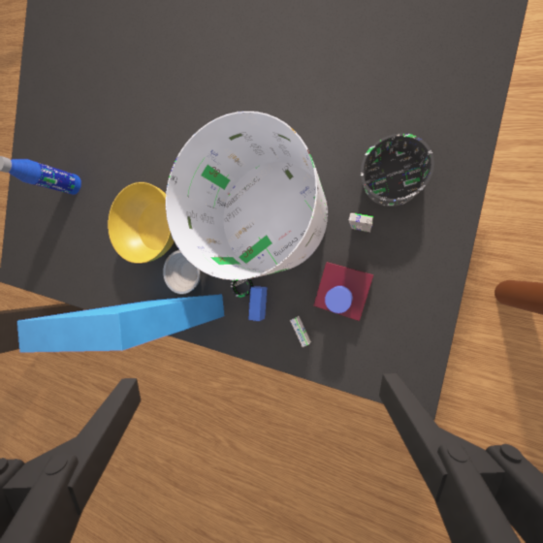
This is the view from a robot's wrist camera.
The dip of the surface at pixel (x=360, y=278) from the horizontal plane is 1 degree.
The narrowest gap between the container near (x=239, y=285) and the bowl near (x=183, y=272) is 3in.
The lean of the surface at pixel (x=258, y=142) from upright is 3 degrees.
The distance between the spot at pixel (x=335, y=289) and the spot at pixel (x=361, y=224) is 4in.
